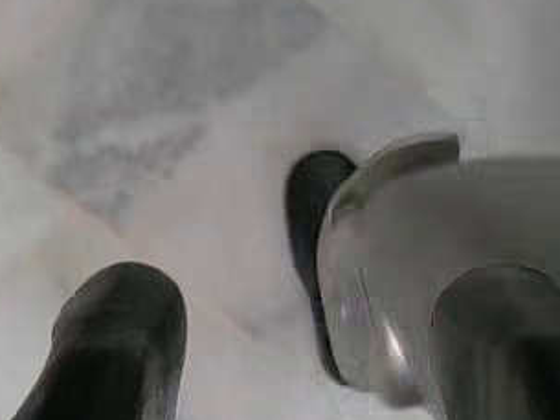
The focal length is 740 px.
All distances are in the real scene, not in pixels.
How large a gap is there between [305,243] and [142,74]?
18.3cm

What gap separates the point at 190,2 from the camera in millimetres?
576

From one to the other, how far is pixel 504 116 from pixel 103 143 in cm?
31.2

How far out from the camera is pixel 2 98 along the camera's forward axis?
58.3 centimetres

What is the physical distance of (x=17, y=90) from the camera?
582mm

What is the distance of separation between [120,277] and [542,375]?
0.053 metres

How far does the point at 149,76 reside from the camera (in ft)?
1.906

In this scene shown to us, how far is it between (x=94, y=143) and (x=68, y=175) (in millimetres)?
33

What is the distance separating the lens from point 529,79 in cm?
58.0

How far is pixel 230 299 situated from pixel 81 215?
138mm

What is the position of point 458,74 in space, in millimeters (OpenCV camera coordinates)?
(136, -102, 580)

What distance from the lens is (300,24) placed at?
577 mm

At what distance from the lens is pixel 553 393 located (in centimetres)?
6.8

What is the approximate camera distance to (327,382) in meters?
0.600

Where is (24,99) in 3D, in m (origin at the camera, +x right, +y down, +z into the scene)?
(-0.201, -0.086, 0.583)

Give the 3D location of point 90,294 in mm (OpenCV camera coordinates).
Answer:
(-24, 11, 92)

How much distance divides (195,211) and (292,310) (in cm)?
11.2

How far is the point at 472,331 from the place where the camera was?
8.7cm
